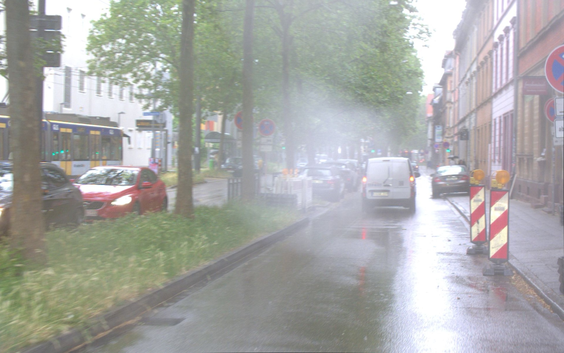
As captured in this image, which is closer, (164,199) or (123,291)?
(123,291)

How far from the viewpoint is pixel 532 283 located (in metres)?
14.6

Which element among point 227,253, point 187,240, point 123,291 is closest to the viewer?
point 123,291

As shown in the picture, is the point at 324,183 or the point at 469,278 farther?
the point at 324,183

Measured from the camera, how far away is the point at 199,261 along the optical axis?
13946mm

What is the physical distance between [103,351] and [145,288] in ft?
6.50

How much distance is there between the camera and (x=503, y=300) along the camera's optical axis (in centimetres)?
1488

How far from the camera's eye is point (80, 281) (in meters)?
10.00

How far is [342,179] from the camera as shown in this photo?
38805 mm

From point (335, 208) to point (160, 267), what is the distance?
76.4 ft

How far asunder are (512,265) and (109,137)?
41047 millimetres

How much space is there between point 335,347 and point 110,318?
218cm

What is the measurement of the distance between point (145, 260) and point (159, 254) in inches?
41.6

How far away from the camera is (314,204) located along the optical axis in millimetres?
32558

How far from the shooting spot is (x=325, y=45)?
42.4 meters

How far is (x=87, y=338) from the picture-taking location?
8541 mm

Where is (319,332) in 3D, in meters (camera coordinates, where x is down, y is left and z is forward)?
(1.49, -0.37, 9.45)

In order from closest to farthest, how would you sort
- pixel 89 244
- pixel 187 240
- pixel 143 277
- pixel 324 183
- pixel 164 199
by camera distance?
pixel 143 277 → pixel 89 244 → pixel 187 240 → pixel 164 199 → pixel 324 183

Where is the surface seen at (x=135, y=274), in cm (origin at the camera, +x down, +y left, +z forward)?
(107, 153, 1062)

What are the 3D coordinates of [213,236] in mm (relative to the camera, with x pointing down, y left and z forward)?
(1009, 1070, 16147)

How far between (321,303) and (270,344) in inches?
105

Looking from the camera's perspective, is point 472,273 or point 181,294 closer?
point 181,294

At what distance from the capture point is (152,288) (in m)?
11.3
